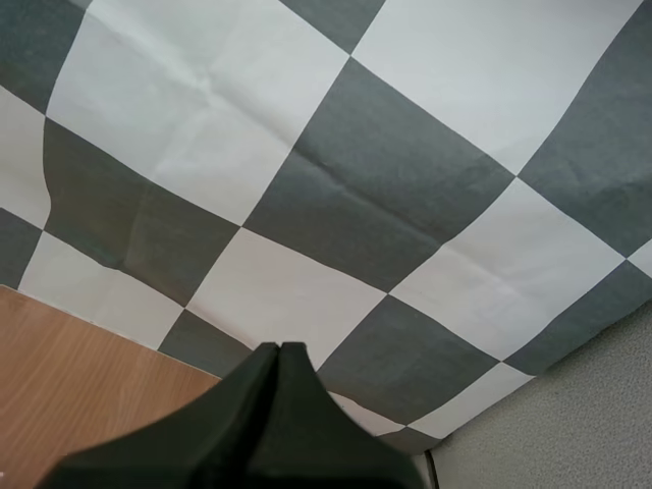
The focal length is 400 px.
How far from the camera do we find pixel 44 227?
37.9 centimetres

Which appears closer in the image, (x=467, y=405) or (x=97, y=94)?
(x=97, y=94)

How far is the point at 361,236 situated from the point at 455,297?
0.120 metres

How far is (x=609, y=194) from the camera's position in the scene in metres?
0.320

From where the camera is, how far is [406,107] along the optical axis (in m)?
0.288

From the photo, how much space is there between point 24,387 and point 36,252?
0.130 m

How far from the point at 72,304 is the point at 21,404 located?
11.0 cm

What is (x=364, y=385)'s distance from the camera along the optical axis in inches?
18.03

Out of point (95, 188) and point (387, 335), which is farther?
point (387, 335)

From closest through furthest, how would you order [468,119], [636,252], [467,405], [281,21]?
[281,21]
[468,119]
[636,252]
[467,405]

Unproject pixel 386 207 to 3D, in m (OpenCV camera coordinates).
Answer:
(0.047, -0.034, 0.321)

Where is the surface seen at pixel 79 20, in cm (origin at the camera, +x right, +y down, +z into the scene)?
(-16.3, -14.9, 25.6)

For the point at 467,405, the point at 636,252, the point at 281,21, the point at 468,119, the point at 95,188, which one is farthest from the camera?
the point at 467,405

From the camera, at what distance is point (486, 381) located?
448 millimetres

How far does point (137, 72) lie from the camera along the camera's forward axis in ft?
0.888

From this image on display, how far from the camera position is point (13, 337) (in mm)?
385

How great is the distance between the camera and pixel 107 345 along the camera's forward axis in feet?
1.425

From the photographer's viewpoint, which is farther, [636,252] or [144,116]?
[636,252]

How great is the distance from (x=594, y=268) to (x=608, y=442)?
0.171m

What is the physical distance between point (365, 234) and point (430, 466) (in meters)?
0.398

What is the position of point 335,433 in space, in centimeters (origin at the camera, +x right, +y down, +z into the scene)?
(0.1, 3.0, 6.4)

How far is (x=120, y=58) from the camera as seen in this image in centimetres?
26.6

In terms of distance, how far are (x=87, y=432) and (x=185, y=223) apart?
222 mm
